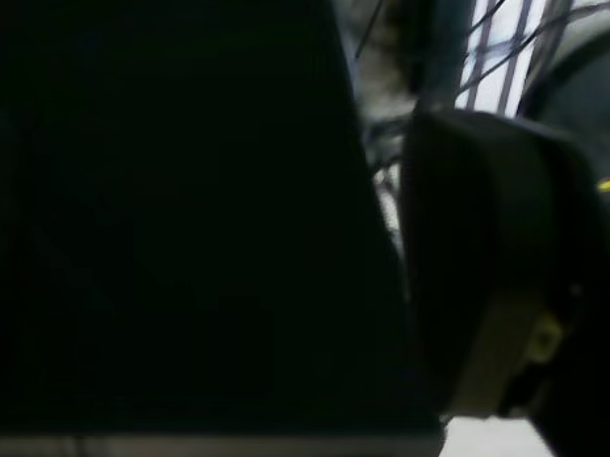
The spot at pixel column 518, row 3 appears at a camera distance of 63 centimetres.
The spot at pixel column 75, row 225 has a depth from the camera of 30 centimetres.
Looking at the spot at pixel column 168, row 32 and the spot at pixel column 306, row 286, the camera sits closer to the spot at pixel column 306, row 286.
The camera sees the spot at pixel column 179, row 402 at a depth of 24 centimetres.
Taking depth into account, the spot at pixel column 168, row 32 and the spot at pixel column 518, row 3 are 33 centimetres apart.
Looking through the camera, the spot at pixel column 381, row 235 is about 31 centimetres away.
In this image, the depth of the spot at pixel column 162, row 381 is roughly 24 centimetres.
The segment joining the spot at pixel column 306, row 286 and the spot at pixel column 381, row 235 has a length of 5 centimetres.
